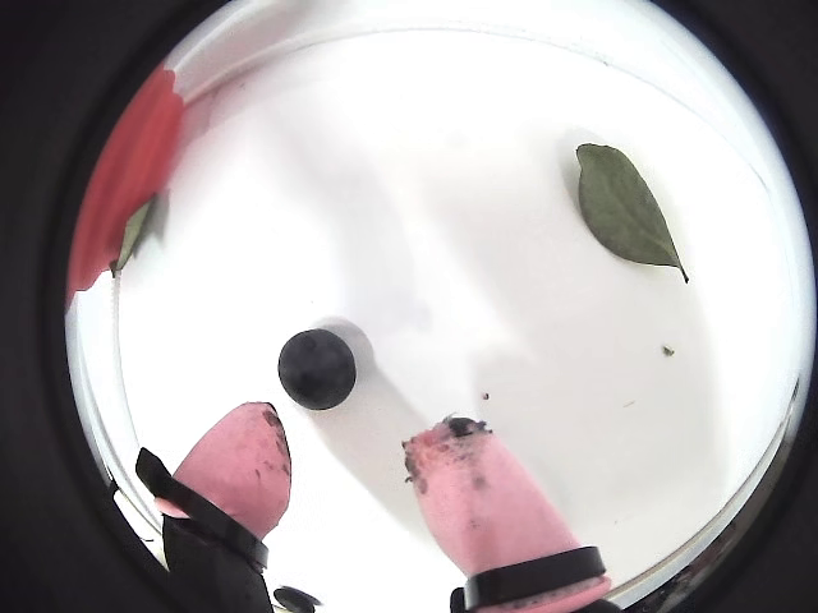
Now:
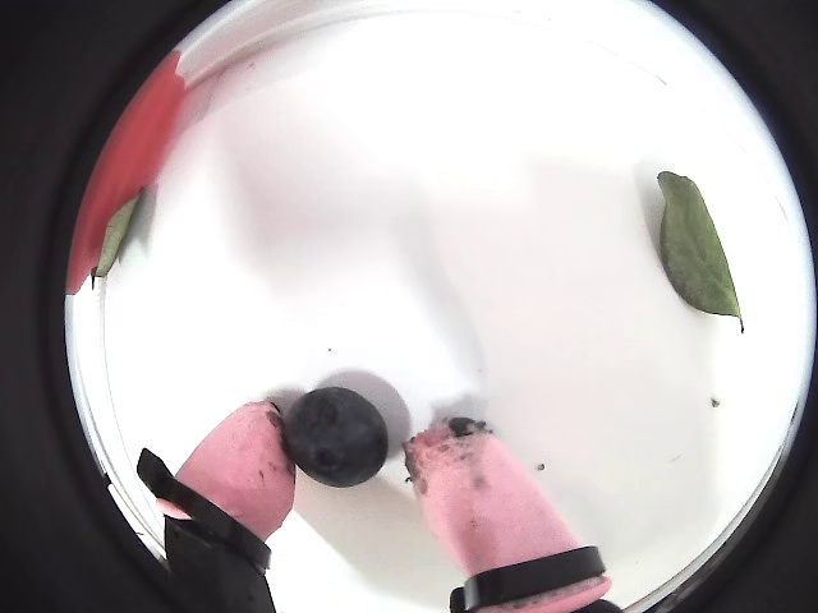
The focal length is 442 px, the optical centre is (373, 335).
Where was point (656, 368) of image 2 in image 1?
[596, 320]
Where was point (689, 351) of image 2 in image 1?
[626, 304]
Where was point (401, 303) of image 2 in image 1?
[366, 270]
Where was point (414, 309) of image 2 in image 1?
[378, 275]
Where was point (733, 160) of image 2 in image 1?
[664, 127]
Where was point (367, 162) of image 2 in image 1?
[328, 141]
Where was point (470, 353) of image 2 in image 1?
[430, 313]
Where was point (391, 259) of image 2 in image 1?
[355, 230]
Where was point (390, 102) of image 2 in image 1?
[347, 83]
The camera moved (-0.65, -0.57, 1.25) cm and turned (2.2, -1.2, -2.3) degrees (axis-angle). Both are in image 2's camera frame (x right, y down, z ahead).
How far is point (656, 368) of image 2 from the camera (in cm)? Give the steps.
In image 1: (596, 320)
Lens distortion: small
With the camera's turn undone = (596, 320) rotated by (-2.2, 1.2, 2.3) degrees = (608, 346)
Parallax in x = 608 − 656 = -48 px
Pixels from centre = 608 − 373 = 235 px
Depth = (focal length × move right − pixels from centre × move ahead) / parallax = (442 × (-0.65) − 235 × 1.25) / (-48) = (-287.3 − 293.75) / (-48) = -581.05 / (-48) = 12.1 cm
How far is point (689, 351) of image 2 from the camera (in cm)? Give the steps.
In image 1: (626, 304)
Lens distortion: small
With the camera's turn undone = (626, 304) rotated by (-2.2, 1.2, 2.3) degrees = (639, 331)
Parallax in x = 639 − 689 = -50 px
Pixels from centre = 639 − 373 = 266 px
Depth = (focal length × move right − pixels from centre × move ahead) / parallax = (442 × (-0.65) − 266 × 1.25) / (-50) = (-287.3 − 332.5) / (-50) = -619.8 / (-50) = 12.4 cm
